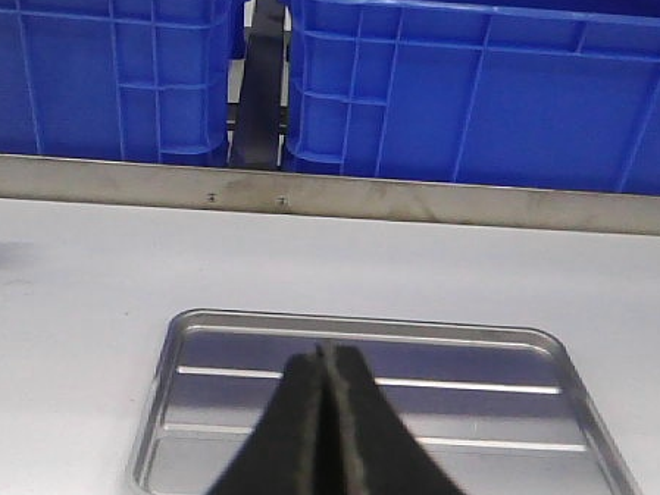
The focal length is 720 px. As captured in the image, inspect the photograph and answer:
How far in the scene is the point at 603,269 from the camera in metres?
0.562

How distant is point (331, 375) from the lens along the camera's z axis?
0.104m

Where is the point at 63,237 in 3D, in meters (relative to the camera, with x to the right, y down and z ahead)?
(-0.195, -0.008, 0.529)

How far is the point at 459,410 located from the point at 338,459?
329 millimetres

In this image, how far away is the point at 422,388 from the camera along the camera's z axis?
0.416 m

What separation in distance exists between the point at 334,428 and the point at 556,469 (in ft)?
1.031

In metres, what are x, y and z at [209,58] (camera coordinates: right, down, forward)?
(-0.090, -0.142, 0.534)

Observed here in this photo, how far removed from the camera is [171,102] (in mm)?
549

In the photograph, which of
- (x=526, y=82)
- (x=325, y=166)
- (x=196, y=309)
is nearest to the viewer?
(x=196, y=309)

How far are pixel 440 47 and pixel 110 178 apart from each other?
0.907 ft

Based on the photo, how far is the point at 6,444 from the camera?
0.354 metres

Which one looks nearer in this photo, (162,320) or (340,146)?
(162,320)

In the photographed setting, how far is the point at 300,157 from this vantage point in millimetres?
586

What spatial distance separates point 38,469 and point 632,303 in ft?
1.306

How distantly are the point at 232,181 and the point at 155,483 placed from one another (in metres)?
0.293

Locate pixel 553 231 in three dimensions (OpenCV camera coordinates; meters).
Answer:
(0.187, -0.014, 0.615)

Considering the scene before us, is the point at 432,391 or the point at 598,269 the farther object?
the point at 598,269

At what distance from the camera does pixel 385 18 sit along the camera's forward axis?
511mm

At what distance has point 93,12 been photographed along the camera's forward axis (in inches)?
19.79

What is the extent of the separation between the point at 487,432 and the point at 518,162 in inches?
10.75

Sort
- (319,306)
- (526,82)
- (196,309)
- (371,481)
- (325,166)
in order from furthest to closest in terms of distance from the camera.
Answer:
1. (325,166)
2. (526,82)
3. (319,306)
4. (196,309)
5. (371,481)

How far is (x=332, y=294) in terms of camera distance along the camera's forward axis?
1.631 ft
